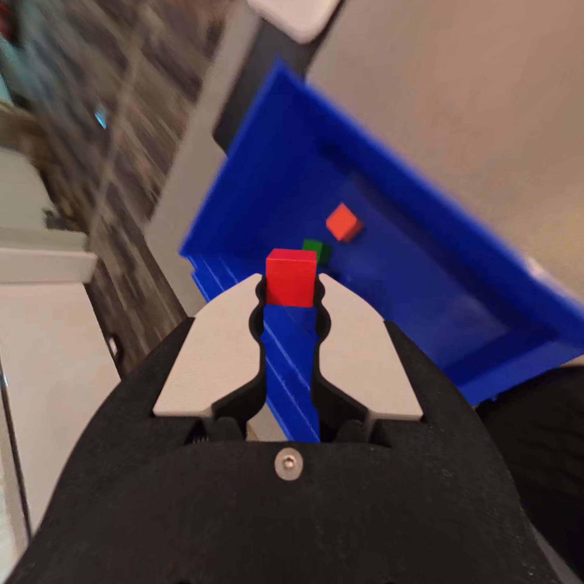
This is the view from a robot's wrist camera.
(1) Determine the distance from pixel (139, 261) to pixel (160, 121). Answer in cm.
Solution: 108.7 centimetres
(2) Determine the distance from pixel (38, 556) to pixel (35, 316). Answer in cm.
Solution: 331.3 centimetres
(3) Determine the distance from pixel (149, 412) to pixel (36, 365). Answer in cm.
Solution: 299.1 centimetres
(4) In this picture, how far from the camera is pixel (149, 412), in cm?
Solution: 6.2 centimetres
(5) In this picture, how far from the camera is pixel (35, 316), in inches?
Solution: 91.6 inches
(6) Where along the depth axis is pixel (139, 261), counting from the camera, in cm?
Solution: 210.9 centimetres
